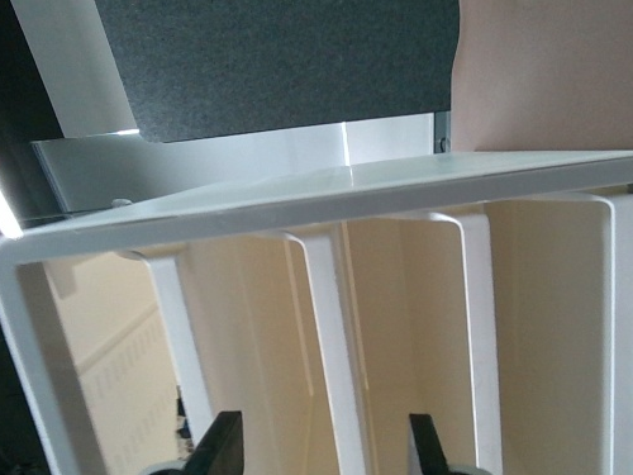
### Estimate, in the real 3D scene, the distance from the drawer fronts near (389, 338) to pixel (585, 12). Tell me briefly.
~38.1 centimetres

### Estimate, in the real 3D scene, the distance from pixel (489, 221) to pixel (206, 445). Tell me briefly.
~14.4 centimetres

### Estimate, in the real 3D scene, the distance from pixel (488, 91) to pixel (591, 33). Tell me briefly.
~20.0 centimetres

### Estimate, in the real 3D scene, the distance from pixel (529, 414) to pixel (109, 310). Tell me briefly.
~29.3 centimetres

